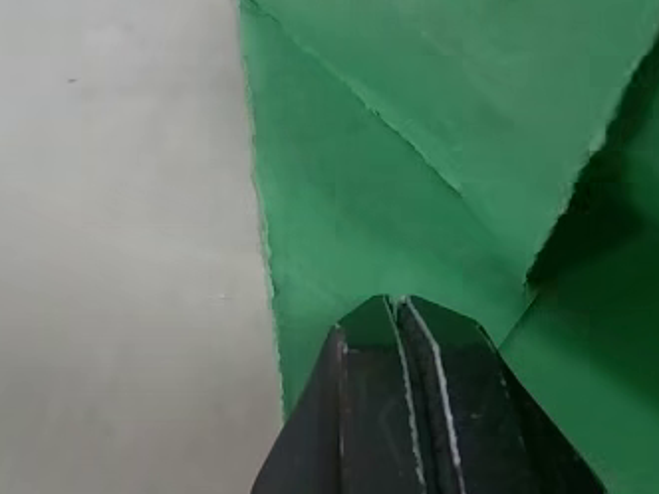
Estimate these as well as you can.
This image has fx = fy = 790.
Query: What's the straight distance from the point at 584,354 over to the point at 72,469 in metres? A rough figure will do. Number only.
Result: 0.07
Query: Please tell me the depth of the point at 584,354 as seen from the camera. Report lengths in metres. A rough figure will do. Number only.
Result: 0.10
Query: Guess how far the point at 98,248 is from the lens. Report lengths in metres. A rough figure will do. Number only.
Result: 0.12
